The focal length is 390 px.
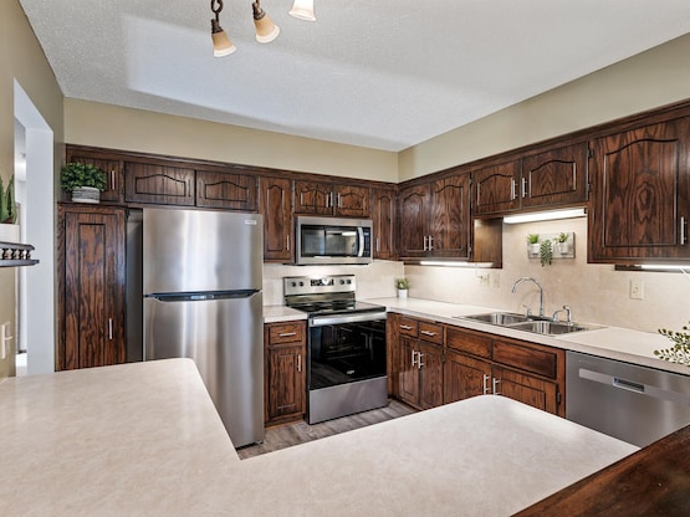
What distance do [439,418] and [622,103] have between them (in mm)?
2215

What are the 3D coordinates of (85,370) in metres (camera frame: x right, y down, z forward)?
(-1.08, 0.47, 1.66)

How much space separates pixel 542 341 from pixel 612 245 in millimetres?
686

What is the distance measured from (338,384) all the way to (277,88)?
2.34m

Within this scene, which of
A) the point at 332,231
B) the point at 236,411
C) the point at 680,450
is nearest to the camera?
the point at 680,450

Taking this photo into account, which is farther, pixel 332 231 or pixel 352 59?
pixel 332 231

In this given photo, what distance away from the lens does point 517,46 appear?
2093 millimetres

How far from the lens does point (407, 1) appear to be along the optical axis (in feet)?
5.65

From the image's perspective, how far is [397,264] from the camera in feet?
14.5

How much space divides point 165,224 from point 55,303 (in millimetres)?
785

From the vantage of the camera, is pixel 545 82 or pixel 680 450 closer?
pixel 680 450

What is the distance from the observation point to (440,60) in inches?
88.7

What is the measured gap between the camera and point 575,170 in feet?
8.07

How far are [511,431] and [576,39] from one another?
2.03 m

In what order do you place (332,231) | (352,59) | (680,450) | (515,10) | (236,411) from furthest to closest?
(332,231) > (236,411) > (352,59) > (515,10) > (680,450)

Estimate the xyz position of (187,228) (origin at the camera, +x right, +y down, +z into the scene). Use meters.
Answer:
(-1.08, -0.21, 2.70)

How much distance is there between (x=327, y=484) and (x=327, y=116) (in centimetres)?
287

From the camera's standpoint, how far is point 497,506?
2.30 feet

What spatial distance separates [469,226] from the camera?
325 cm

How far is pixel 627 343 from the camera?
2.09m

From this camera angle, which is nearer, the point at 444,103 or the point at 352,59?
the point at 352,59

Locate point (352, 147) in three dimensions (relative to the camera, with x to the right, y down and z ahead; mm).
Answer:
(78, -1124, 3972)

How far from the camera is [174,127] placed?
3.15 metres
